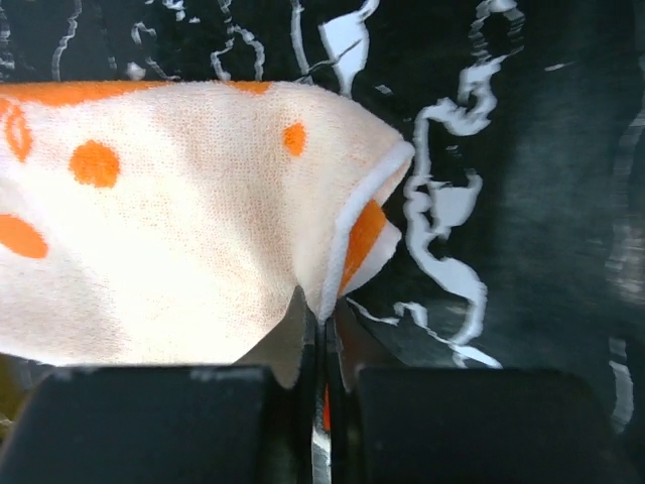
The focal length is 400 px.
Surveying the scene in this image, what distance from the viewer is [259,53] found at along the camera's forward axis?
13.1 centimetres

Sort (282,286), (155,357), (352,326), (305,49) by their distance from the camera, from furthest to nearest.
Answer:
(155,357) → (282,286) → (305,49) → (352,326)

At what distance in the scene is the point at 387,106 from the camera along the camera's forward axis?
127 mm

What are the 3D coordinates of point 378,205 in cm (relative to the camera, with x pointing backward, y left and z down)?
(-12.5, -1.6, -1.3)

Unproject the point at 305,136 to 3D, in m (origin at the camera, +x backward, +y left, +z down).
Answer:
(-0.125, 0.007, -0.035)

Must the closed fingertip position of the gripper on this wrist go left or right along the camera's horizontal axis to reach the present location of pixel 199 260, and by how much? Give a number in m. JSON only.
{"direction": "left", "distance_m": 0.047}

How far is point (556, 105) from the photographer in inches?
4.51

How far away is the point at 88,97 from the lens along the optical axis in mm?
138

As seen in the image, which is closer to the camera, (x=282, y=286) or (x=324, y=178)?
(x=324, y=178)

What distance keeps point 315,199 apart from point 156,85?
0.07 metres

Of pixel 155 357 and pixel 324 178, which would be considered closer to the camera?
pixel 324 178

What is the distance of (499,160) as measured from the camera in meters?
0.12

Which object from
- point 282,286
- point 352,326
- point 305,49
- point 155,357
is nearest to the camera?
point 352,326

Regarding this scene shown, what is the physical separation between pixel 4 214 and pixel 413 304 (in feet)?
0.56

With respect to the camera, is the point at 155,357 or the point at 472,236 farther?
the point at 155,357

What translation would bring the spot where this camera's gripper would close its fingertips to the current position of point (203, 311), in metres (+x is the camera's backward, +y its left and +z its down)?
(-0.011, 0.048, 0.007)

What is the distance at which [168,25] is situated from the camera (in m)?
0.14

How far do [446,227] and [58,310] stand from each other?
6.70 inches

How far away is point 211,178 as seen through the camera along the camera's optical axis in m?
0.14

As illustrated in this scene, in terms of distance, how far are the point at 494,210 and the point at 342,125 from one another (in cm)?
5.7

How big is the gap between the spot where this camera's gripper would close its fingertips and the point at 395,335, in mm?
34

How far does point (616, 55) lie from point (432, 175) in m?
0.06

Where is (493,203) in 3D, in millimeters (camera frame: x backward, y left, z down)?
(-129, -55, -14)

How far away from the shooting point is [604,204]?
0.395ft

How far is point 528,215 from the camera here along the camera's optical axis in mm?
127

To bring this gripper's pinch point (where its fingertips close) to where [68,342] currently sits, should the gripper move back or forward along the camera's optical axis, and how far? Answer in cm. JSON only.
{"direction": "forward", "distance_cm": 3.0}

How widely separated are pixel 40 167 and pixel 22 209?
2.4 centimetres
